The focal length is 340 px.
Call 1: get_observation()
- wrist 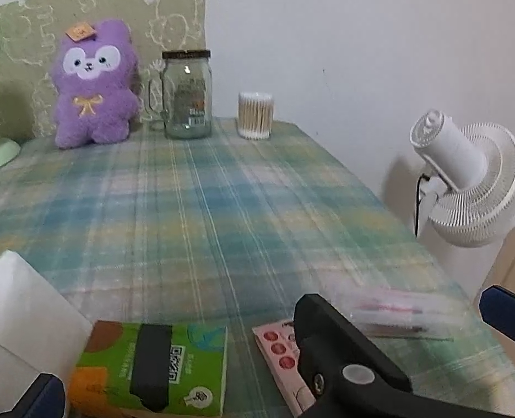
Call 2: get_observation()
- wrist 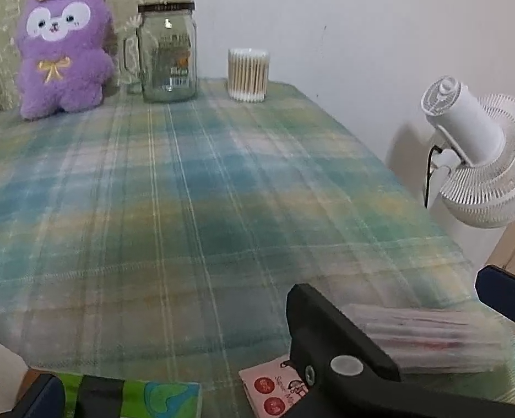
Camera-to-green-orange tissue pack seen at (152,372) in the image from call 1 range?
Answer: 133 millimeters
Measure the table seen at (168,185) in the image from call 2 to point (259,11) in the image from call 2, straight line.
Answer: 401 millimeters
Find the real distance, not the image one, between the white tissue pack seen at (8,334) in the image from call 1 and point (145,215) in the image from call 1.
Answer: 200 millimeters
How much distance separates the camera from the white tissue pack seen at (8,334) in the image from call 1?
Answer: 106 millimeters
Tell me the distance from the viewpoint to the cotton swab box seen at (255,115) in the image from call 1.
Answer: 517 millimeters
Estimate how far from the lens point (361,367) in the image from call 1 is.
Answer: 61 millimeters
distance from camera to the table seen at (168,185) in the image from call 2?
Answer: 254 millimeters
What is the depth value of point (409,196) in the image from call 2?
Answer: 291 millimeters
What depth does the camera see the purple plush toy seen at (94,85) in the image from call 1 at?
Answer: 446 millimeters
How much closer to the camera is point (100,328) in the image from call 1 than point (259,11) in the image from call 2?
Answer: 338 millimeters
